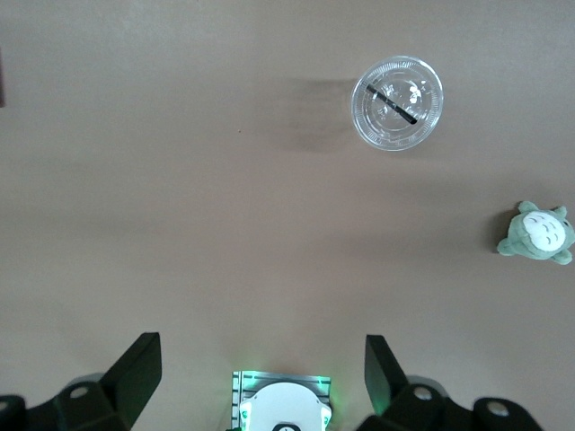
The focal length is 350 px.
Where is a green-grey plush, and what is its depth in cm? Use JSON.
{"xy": [540, 233], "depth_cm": 50.7}
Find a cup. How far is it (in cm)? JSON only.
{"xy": [398, 102], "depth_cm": 38.0}
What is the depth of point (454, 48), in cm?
47.9
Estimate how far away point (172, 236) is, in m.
0.58
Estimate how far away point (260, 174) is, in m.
0.54
